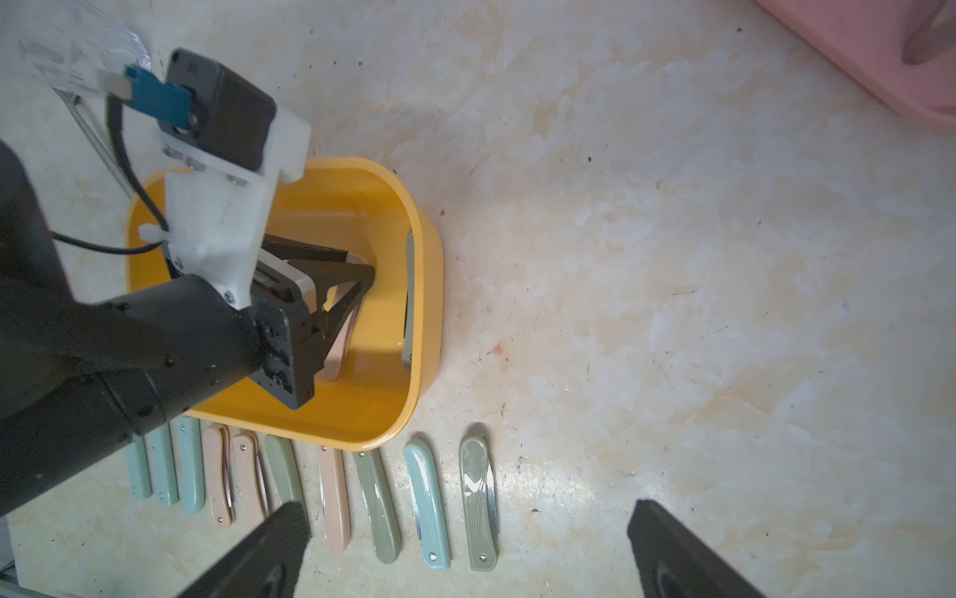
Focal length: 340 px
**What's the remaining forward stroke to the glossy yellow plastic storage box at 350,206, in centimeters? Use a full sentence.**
Counting only the direction the gripper points, the glossy yellow plastic storage box at 350,206 is ahead of the jaw tips by 20.0 cm.

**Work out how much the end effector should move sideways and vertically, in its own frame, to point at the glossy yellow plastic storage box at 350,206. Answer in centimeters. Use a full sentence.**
The alignment correction needed for the glossy yellow plastic storage box at 350,206 in the gripper frame is 9.5 cm to the left and 4.0 cm up.

